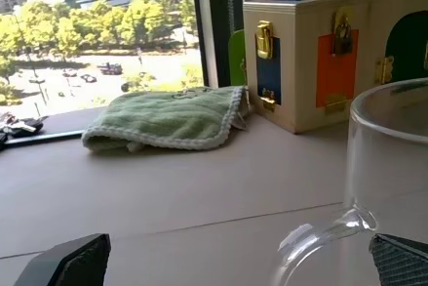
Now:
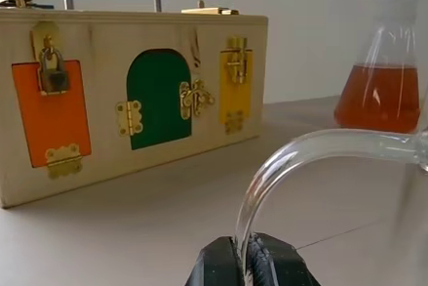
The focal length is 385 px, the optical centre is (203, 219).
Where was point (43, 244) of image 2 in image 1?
[332, 158]
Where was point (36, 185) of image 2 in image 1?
[315, 120]
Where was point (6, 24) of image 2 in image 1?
[321, 11]
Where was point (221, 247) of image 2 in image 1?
on the gripper
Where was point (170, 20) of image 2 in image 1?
out of view
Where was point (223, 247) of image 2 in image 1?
on the gripper
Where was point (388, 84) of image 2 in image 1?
out of view
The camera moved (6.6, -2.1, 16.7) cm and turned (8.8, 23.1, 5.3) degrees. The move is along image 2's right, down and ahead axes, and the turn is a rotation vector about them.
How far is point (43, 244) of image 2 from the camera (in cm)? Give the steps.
Match in image 1: (332, 158)
Lens distortion: small
With the camera's turn undone = (332, 158) rotated by (-8.8, -23.1, -5.3) degrees = (168, 216)
Shift in x = 168 - 43 = 125 px
Pixels from centre = 168 - 203 = -35 px
Depth = (focal length * move right - pixels from centre * move ahead) / shift = (385 * 6.6 - (-35) * 16.7) / 125 = (2541 - (-584.5)) / 125 = 3125.5 / 125 = 25.0 cm
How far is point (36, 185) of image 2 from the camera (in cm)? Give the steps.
Match in image 1: (315, 120)
Lens distortion: small
With the camera's turn undone = (315, 120) rotated by (-8.8, -23.1, -5.3) degrees = (149, 181)
Shift in x = 149 - 36 = 113 px
Pixels from centre = 149 - 203 = -54 px
Depth = (focal length * move right - pixels from centre * move ahead) / shift = (385 * 6.6 - (-54) * 16.7) / 113 = (2541 - (-901.8)) / 113 = 3442.8 / 113 = 30.5 cm
